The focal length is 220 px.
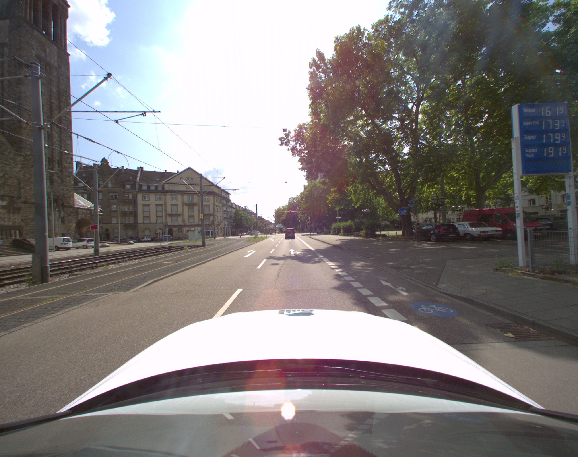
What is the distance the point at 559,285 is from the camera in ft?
14.0

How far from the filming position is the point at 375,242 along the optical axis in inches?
774

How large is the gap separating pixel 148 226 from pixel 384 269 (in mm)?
77255

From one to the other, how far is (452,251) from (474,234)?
7258 mm

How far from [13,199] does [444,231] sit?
45447 mm

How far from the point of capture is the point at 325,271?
7.64m

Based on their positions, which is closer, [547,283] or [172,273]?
[547,283]

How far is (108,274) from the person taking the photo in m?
8.22

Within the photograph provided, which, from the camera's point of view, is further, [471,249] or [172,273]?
[471,249]

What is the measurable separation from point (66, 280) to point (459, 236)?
21254 millimetres

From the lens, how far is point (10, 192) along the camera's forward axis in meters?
28.3

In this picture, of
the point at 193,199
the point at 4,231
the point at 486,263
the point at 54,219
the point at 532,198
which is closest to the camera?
the point at 486,263

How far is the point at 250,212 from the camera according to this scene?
158 feet

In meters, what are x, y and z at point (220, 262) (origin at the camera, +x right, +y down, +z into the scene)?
(-3.52, 1.68, 10.54)

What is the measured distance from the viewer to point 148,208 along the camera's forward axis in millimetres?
68089

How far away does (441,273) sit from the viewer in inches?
256

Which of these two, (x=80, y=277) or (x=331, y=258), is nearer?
(x=80, y=277)

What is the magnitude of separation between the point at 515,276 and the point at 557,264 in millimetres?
1398

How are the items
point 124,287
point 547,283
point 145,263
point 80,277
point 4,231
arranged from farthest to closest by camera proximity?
point 4,231 → point 145,263 → point 80,277 → point 124,287 → point 547,283

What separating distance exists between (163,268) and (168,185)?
7292cm

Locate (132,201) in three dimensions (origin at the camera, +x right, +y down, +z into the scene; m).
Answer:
(-48.64, -7.75, 65.48)

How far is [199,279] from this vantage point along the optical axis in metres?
6.77

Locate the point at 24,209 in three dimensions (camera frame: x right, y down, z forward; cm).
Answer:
(-3693, -236, 2977)
